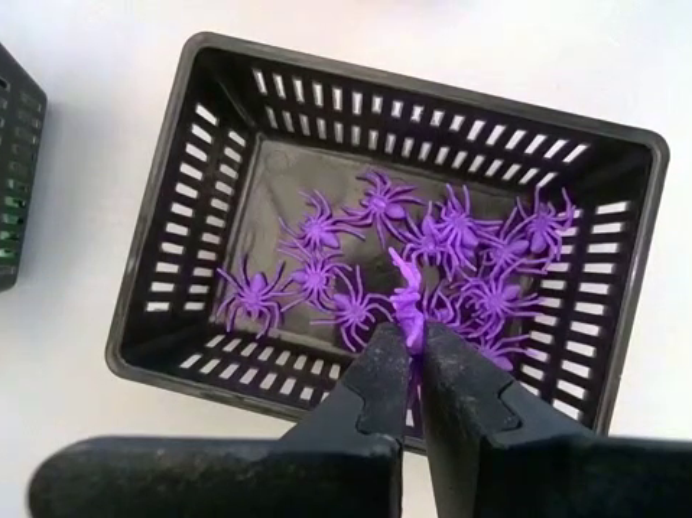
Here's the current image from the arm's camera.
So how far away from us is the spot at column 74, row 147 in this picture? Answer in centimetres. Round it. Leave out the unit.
20

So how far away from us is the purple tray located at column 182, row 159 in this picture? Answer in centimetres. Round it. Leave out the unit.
15

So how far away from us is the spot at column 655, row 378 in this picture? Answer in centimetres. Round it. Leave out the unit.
19

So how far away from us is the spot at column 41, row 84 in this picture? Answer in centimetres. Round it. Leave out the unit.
20

